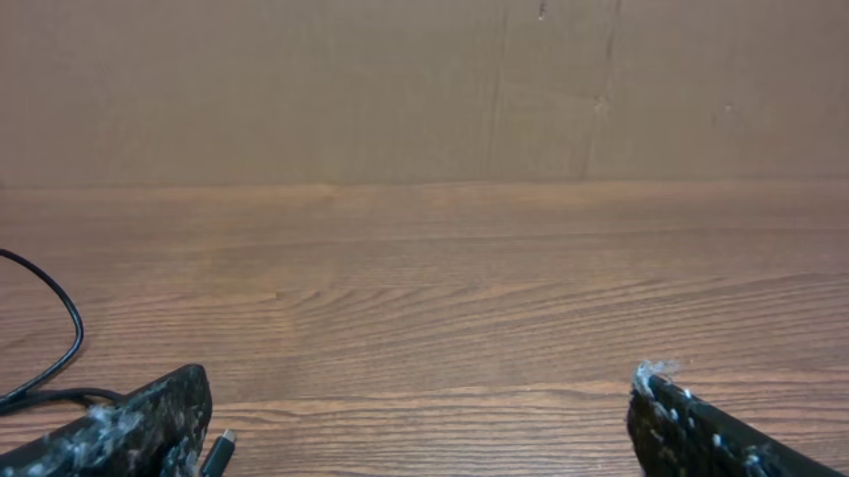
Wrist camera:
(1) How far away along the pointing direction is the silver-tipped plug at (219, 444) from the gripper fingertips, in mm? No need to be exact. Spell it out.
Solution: one hundred six millimetres
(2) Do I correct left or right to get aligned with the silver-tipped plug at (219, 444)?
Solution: left
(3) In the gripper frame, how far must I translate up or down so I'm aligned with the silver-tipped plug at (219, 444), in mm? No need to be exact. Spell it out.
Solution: down: one hundred fifty-two millimetres
